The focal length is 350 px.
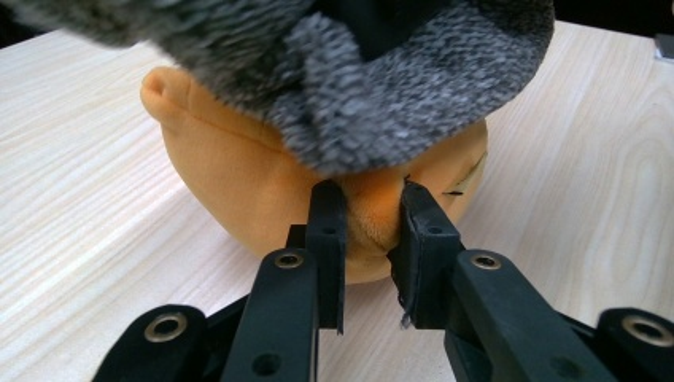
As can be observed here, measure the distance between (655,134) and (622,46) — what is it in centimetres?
13.0

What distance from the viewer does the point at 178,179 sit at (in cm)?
21.4

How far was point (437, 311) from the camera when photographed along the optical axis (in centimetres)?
8.0

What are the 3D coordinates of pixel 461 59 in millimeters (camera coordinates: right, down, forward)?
(38, -40, 104)

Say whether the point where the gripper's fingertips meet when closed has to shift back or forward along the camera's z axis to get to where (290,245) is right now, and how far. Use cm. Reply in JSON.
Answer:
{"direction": "back", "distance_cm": 3.0}

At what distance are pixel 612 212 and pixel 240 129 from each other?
20.1 centimetres

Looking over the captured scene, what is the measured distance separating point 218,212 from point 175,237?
0.07 meters

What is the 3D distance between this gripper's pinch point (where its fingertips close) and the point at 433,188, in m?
0.03

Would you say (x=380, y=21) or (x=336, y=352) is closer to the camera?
(x=380, y=21)

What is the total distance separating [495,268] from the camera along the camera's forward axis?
6.9cm

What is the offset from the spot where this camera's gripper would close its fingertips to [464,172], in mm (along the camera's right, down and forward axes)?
(38, -14, 14)

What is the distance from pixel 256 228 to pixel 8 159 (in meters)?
0.23

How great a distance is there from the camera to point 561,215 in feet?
0.61

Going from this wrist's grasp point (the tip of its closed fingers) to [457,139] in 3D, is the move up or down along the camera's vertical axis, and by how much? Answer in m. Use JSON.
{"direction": "up", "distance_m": 0.026}

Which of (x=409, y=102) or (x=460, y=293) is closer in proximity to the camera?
(x=460, y=293)

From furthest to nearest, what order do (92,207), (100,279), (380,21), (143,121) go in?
(143,121) → (92,207) → (100,279) → (380,21)

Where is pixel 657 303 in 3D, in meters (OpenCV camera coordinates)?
(0.143, 0.050, 0.153)

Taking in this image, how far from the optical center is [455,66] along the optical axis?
103 millimetres

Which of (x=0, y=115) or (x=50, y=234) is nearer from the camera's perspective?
(x=50, y=234)

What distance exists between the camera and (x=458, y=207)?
0.474 ft

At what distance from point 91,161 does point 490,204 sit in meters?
0.25

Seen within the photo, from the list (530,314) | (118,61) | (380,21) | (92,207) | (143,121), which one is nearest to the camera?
(530,314)

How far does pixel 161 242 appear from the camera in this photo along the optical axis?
0.601 feet

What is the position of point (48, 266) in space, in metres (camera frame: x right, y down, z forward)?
(-0.148, 0.039, 0.175)

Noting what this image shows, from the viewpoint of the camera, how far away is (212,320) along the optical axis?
6.4 cm

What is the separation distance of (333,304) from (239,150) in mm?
54

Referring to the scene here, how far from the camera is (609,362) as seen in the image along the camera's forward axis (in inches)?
2.18
